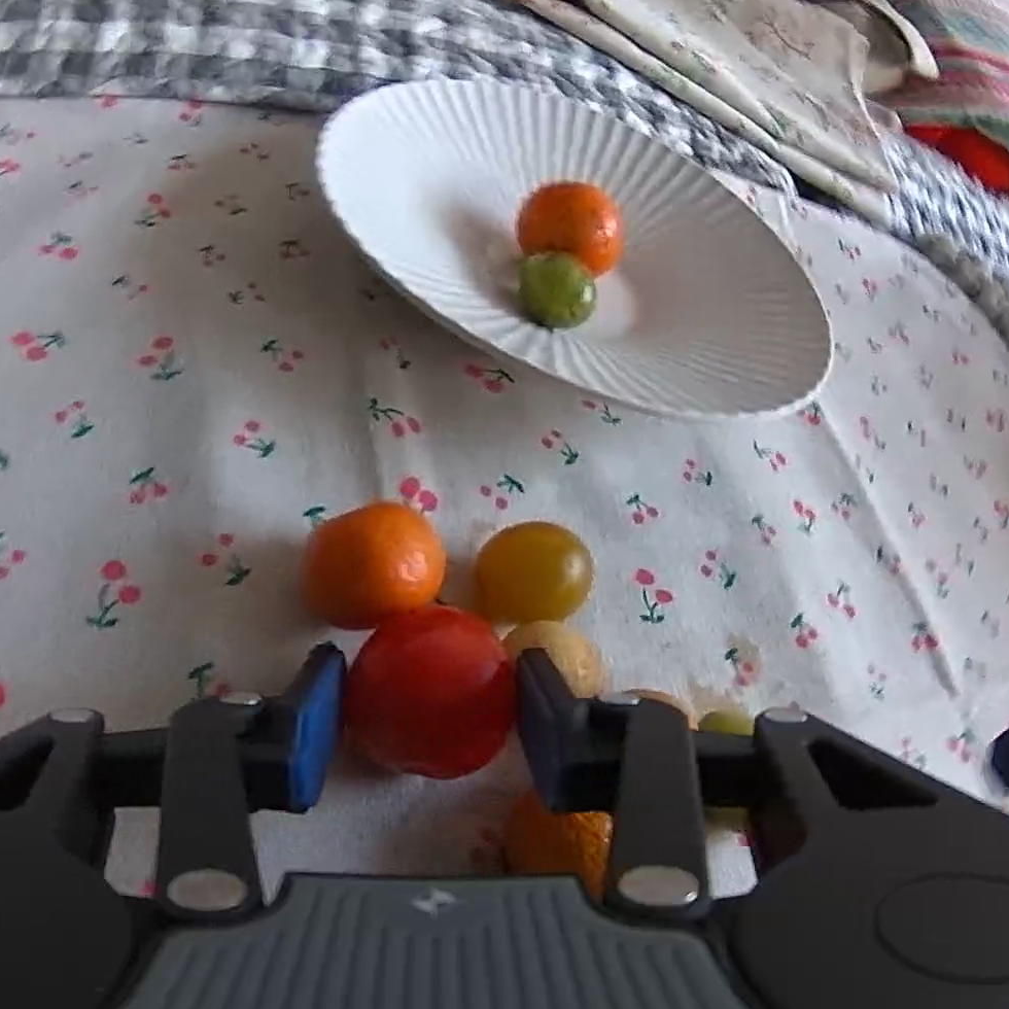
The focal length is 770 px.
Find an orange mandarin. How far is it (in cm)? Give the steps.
Pixel: (375, 562)
Edges: (302, 592), (439, 539)
Span in pixels = √((439 − 302)² + (592 − 539)²) = 147 px
Real span ≈ 3.5 cm
Depth = focal length × real span ÷ span in pixels = 770 × 3.5 ÷ 147 = 18.3 cm
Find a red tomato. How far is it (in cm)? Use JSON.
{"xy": [430, 691], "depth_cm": 13.8}
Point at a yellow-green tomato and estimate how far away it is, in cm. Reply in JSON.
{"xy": [533, 570], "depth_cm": 19.7}
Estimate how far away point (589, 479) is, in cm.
24.9
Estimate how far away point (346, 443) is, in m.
0.225
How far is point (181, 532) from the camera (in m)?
0.193
